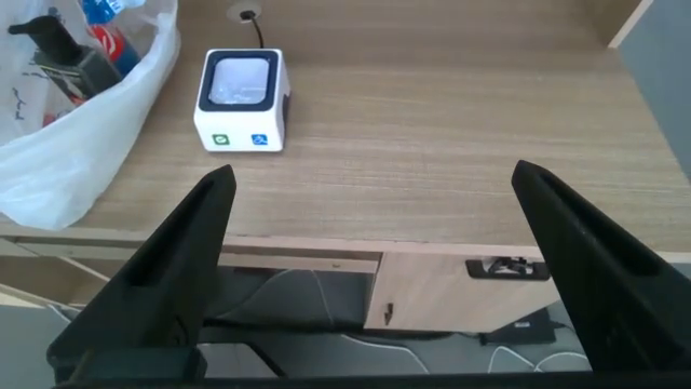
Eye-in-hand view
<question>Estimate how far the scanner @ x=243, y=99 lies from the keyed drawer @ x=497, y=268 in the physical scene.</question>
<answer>~364 millimetres</answer>
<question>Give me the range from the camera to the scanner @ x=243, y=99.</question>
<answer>~392 millimetres</answer>
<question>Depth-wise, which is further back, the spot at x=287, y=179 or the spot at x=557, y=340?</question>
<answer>the spot at x=557, y=340</answer>
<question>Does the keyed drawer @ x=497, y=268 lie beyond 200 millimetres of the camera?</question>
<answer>yes</answer>
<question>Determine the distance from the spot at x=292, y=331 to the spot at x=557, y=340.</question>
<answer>~756 millimetres</answer>
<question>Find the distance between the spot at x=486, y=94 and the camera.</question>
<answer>~480 millimetres</answer>
